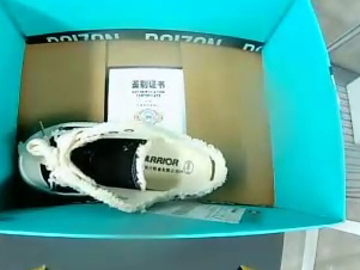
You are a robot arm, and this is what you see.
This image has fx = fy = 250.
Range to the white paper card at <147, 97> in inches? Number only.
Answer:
14.2
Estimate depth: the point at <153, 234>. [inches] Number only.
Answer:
7.1
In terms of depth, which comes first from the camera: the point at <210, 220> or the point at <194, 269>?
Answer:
point at <210, 220>
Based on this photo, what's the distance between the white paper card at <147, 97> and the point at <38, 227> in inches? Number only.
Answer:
9.3
